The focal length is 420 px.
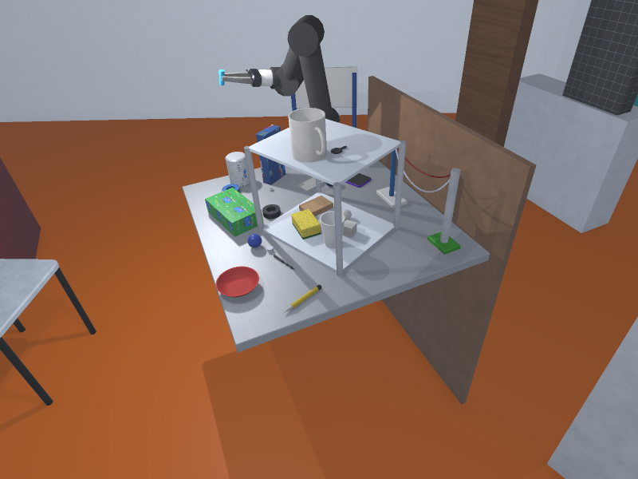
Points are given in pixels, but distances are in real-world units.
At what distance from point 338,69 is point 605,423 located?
6.994ft

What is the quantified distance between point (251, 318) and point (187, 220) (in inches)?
76.58

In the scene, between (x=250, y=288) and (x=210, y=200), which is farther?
(x=210, y=200)

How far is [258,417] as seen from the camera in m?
1.70

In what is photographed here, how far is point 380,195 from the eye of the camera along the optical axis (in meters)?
1.44

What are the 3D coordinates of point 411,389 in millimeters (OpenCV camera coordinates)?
(386, 627, 1764)

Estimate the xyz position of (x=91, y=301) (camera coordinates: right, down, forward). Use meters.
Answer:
(-1.229, 0.334, 2.273)

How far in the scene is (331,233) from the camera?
1187 millimetres

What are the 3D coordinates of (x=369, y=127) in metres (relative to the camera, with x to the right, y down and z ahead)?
(0.211, -0.466, 1.752)

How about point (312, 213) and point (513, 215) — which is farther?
point (312, 213)

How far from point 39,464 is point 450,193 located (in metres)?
1.78

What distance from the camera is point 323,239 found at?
1265 millimetres

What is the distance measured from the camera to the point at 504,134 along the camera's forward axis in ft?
7.26

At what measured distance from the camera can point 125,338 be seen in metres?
2.06

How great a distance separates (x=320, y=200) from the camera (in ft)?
4.58

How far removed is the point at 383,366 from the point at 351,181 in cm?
85.5

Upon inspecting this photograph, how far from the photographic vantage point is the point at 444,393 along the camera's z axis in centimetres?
173.9

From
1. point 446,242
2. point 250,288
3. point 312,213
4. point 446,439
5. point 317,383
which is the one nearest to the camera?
point 250,288

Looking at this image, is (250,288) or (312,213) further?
(312,213)

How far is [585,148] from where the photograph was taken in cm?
232.3

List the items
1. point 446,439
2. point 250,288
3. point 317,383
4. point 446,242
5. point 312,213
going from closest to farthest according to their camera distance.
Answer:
point 250,288, point 446,242, point 312,213, point 446,439, point 317,383

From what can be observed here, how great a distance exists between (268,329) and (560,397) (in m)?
1.36

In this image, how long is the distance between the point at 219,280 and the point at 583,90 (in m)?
2.23
